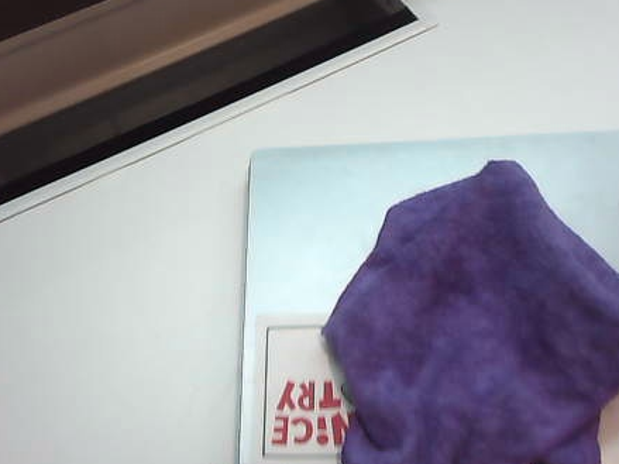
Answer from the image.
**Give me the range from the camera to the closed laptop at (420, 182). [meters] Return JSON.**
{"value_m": 0.433}

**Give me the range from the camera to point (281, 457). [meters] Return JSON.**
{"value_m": 0.345}

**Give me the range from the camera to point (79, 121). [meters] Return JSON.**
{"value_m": 0.508}

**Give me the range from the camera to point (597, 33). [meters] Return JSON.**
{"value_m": 0.525}

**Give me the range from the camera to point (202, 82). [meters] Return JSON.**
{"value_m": 0.523}

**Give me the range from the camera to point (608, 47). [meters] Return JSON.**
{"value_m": 0.516}

